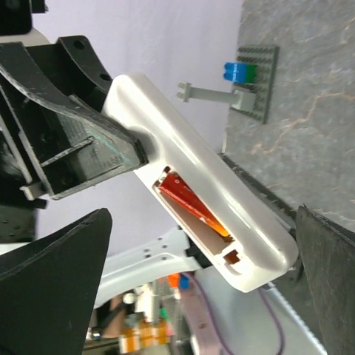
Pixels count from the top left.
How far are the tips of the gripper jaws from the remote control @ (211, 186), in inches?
The remote control @ (211, 186) is 0.6 in away.
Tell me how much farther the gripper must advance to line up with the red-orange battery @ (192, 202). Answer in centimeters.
The red-orange battery @ (192, 202): 1.1 cm.
